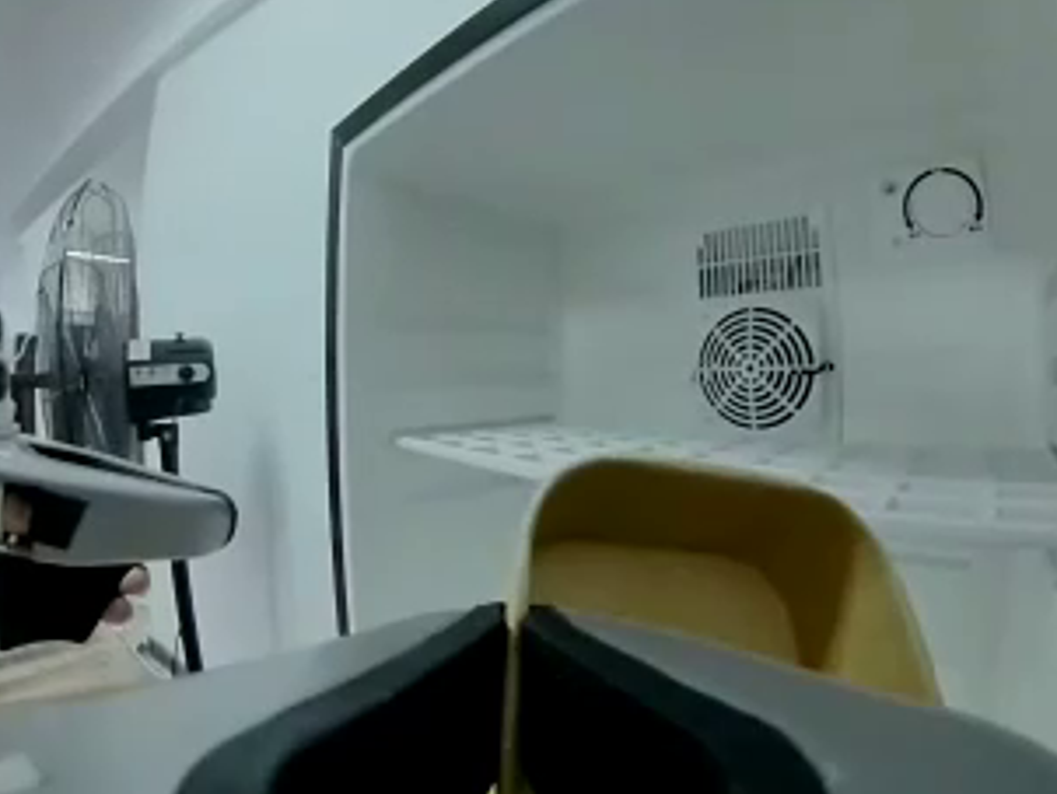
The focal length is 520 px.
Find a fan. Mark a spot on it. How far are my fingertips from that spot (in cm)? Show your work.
Where the fingertips would meet: at (483, 599), depth ≈ 10.7 cm
Fan: at (761, 369), depth ≈ 32.8 cm
Forward = object depth − fingertip depth = 32.8 − 10.7 = 22.1 cm
Right of the fingertips ≈ 16.9 cm
Down from the fingertips ≈ -4.2 cm
Distance = √(forward² + right² + down²) = √(22.1² + 16.9² + (-4.2)²) = 28.1 cm
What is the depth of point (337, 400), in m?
0.332
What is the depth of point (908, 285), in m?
0.264
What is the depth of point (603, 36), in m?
0.200
